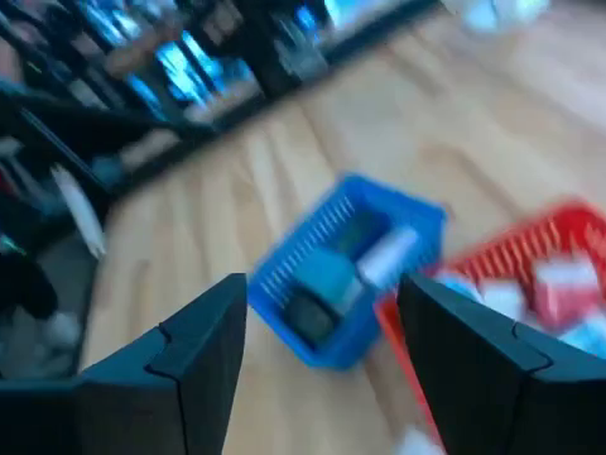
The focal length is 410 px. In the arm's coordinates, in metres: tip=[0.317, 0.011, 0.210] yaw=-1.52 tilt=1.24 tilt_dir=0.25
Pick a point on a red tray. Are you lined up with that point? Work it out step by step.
Red tray: at (570, 229)
Where the gripper would land if lowered straight down: below the image
Gap right in the image ~ 0.101 m
Gap up in the image ~ 0.129 m
Image right, in the arm's axes = (cos(yaw), sin(yaw)) = (cos(-1.52), sin(-1.52)) = (0.051, -0.999)
Image up, in the arm's axes = (-sin(yaw), cos(yaw)) = (0.999, 0.051)
Move = gap right * image right + gap up * image up = 0.101 * (0.051, -0.999) + 0.129 * (0.999, 0.051) = (0.134, -0.094) m
New position = tip + move = (0.317, 0.011) + (0.134, -0.094) = (0.451, -0.083) m
Distance to move = sqrt(0.134**2 + (-0.094)**2) = 0.164 m
Lined up (within 0.02 m)? 0.164 >= 0.02, so no
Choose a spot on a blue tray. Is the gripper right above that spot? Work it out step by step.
Blue tray: at (357, 194)
Where the gripper would land if lowered straight down: below the image
Gap right in the image ~ -0.034 m
Gap up in the image ~ 0.236 m
Image right, in the arm's axes = (cos(yaw), sin(yaw)) = (cos(-1.52), sin(-1.52)) = (0.051, -0.999)
Image up, in the arm's axes = (-sin(yaw), cos(yaw)) = (0.999, 0.051)
Move = gap right * image right + gap up * image up = -0.034 * (0.051, -0.999) + 0.236 * (0.999, 0.051) = (0.234, 0.046) m
New position = tip + move = (0.317, 0.011) + (0.234, 0.046) = (0.551, 0.057) m
Distance to move = sqrt(0.234**2 + 0.046**2) = 0.238 m
Lined up (within 0.02 m)? 0.238 >= 0.02, so no
